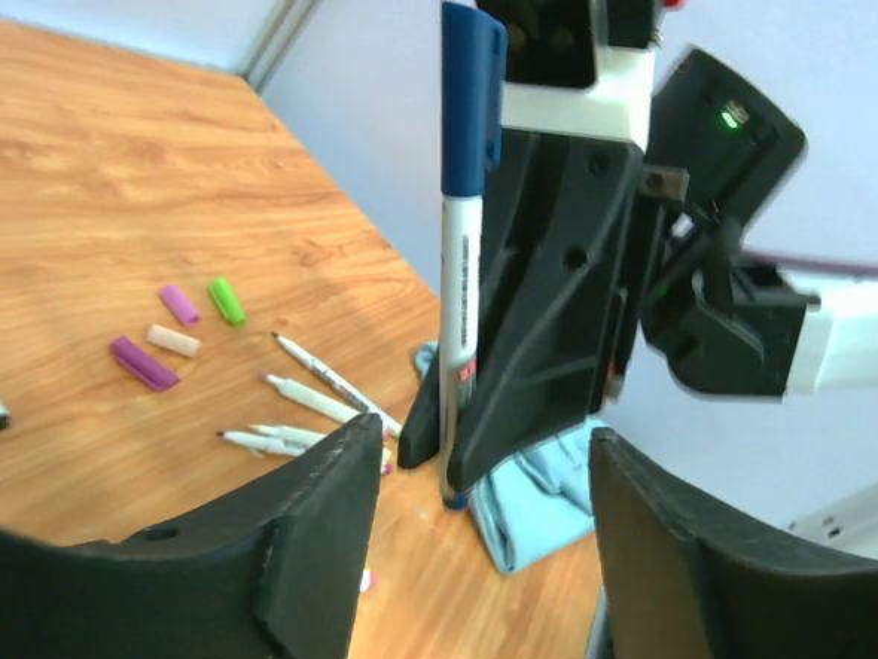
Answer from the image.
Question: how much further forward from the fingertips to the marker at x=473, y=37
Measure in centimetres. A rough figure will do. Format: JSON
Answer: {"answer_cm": 5}

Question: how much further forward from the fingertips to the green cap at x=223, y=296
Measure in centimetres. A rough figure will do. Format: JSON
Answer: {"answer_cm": 23}

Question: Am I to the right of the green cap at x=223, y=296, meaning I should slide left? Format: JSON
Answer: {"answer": true}

